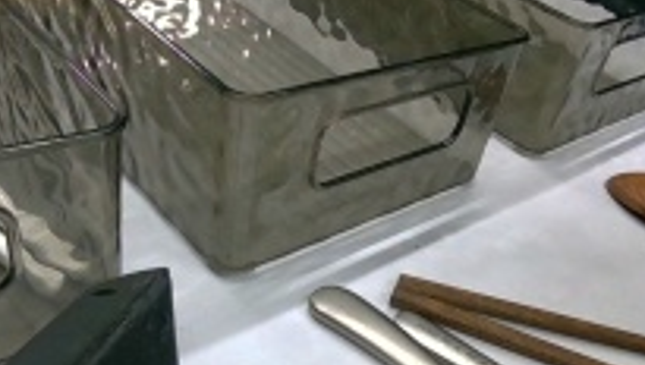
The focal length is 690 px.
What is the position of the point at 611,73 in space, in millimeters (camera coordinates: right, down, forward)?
(158, -59, 368)

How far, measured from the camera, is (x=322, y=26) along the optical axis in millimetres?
408

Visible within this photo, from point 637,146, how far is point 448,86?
0.616ft

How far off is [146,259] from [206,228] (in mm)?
27

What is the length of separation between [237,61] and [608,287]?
9.27 inches

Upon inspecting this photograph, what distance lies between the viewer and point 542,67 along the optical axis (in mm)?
347

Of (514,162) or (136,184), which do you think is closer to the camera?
(136,184)

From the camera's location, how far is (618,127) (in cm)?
41.4

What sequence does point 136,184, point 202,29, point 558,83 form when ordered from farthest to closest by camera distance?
point 202,29, point 558,83, point 136,184

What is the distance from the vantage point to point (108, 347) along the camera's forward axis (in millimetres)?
76

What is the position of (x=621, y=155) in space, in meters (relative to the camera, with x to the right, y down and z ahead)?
(0.174, -0.016, 0.388)

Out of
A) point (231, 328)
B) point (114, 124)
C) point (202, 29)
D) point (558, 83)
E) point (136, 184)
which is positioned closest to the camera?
point (114, 124)

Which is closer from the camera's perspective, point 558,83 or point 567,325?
point 567,325

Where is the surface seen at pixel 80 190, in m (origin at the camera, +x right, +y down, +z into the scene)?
(-0.066, 0.003, 0.193)

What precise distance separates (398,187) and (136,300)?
21.5 centimetres

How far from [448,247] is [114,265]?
0.141 meters

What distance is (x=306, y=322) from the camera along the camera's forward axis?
0.803ft

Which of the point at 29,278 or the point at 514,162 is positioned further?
the point at 514,162

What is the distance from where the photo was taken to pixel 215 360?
0.736 ft

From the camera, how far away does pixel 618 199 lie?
0.345m

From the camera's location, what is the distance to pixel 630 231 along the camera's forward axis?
1.069ft

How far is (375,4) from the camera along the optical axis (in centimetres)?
36.8

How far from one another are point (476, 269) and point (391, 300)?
49 mm
